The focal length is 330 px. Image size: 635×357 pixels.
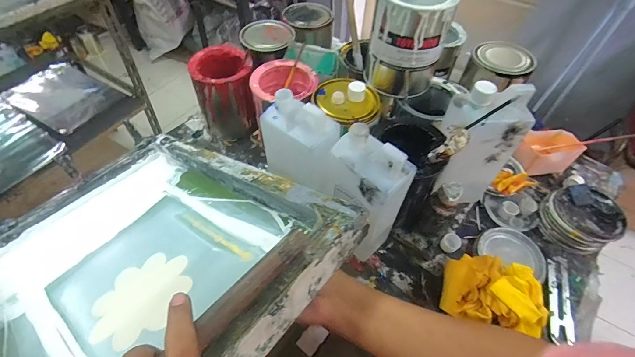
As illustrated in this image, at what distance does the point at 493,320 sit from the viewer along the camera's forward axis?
404mm

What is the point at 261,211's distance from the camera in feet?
1.411

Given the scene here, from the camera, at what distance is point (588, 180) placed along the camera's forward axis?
2.180ft

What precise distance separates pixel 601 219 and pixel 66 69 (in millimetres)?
1771

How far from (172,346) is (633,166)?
5.866ft

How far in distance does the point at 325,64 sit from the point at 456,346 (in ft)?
1.626

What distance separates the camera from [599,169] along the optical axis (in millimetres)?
660

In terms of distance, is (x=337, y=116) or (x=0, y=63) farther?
(x=0, y=63)

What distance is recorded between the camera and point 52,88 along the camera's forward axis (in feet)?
4.224

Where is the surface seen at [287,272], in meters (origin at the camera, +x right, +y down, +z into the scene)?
(-0.027, 0.084, 0.297)

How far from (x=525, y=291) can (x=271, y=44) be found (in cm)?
56.7

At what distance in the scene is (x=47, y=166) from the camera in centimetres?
103.0

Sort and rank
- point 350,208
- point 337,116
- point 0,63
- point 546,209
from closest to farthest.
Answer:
point 350,208, point 337,116, point 546,209, point 0,63

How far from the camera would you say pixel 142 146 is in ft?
1.880

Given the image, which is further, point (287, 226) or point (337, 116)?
point (337, 116)

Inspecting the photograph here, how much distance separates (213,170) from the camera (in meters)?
0.474

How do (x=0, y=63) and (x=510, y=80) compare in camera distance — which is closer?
(x=510, y=80)

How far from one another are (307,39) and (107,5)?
74.4 cm

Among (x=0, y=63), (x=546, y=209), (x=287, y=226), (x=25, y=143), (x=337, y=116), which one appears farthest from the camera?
(x=0, y=63)

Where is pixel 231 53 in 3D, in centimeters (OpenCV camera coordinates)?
(-15.9, -23.0, 61.4)

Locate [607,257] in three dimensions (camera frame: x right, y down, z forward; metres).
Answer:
(1.311, 0.355, 1.506)

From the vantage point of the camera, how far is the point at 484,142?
0.452 metres

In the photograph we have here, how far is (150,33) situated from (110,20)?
3.813ft
